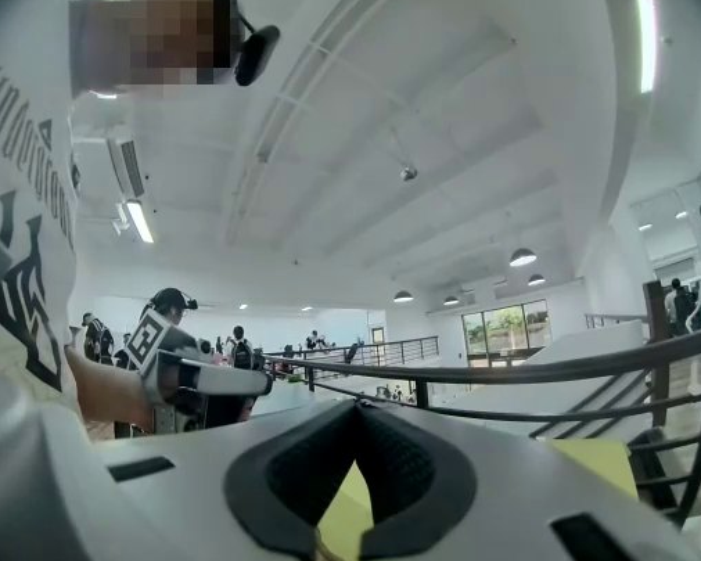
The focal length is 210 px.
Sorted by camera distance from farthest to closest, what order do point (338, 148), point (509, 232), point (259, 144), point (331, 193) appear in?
point (509, 232)
point (331, 193)
point (338, 148)
point (259, 144)

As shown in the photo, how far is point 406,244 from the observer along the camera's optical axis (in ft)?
18.049

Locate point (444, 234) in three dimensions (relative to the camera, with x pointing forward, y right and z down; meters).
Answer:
(4.980, 2.359, -1.178)

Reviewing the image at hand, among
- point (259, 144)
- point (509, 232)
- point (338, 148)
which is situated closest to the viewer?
point (259, 144)

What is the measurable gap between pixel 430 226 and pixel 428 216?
42.4 cm

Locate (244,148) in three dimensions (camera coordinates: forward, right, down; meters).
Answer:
(2.264, -1.336, -1.674)

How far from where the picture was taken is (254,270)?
502.3 cm

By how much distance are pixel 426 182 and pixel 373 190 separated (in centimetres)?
95.8

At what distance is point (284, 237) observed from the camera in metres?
4.907

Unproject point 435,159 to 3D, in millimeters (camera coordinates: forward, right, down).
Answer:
(2951, 1338, -1933)

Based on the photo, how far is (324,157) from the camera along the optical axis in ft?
9.360

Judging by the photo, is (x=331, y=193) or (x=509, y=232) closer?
(x=331, y=193)

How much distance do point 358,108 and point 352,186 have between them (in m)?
1.426

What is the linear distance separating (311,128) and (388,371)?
9.398 ft

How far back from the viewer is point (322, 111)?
6.985ft

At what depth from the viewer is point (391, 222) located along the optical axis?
4591mm

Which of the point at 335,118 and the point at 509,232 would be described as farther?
the point at 509,232

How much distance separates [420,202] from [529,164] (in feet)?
7.162

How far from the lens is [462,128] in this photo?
2.335 metres

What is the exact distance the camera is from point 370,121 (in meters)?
2.311

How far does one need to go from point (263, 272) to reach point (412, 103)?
4683 millimetres

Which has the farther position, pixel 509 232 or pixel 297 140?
pixel 509 232

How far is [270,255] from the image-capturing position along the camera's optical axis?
5.281 m
